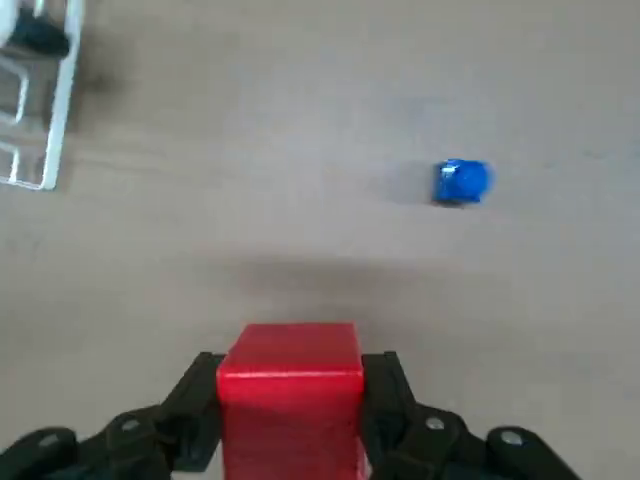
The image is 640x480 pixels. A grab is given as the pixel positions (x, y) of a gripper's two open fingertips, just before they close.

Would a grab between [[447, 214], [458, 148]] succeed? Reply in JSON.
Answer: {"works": true}

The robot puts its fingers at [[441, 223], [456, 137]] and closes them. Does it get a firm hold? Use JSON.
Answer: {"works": true}

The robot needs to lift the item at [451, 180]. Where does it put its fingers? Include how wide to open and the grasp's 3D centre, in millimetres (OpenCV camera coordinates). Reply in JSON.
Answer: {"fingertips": [[413, 166], [502, 198]], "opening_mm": 76, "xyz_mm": [108, -49, 309]}

